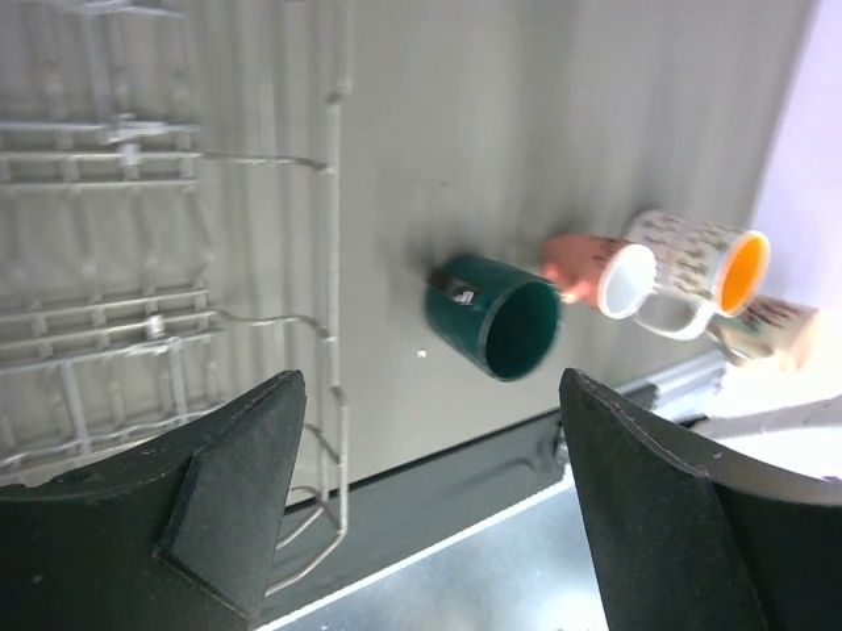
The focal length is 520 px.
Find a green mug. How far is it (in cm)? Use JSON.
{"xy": [492, 309], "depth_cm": 37.9}
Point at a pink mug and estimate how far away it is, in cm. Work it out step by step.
Location: (603, 272)
Opposite edges: (542, 268), (654, 284)
Span in the image = sqrt((654 - 542)^2 + (284 - 268)^2) = 113 px
True span ≈ 10.4 cm
Distance from the camera = focal length * true span / span in the image = 520 * 10.4 / 113 = 47.9 cm
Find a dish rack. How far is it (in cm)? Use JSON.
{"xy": [107, 335], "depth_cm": 31.4}
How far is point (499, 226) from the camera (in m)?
0.466
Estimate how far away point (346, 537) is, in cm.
49.3
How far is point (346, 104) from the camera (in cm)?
34.9
